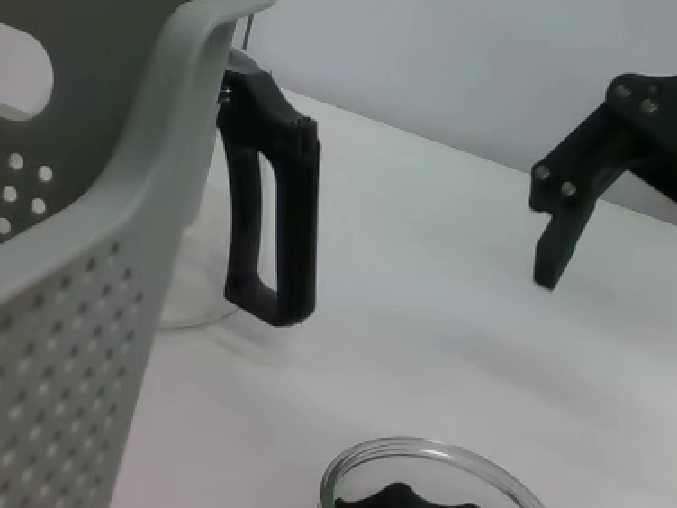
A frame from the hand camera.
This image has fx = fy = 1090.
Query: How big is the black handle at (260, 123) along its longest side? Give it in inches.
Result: 4.3 in.
